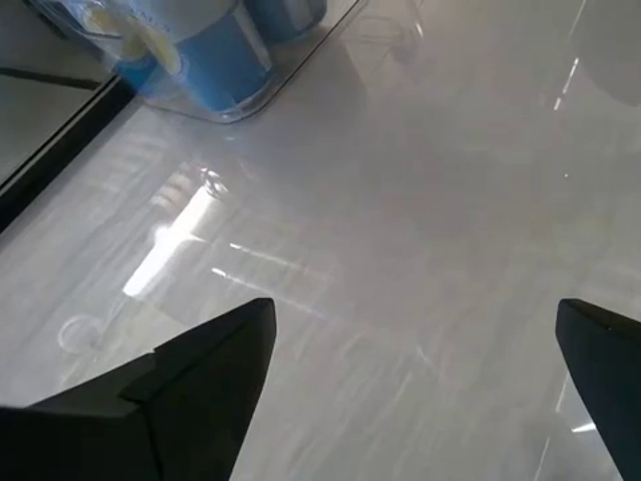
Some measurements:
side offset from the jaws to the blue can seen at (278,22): 8.2 centimeters left
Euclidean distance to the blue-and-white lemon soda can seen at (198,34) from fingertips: 23.4 centimeters
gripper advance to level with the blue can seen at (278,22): 22.9 centimeters
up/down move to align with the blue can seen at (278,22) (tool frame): 9.8 centimeters up
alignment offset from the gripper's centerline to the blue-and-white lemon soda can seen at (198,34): 12.0 centimeters left; 8.5 centimeters up
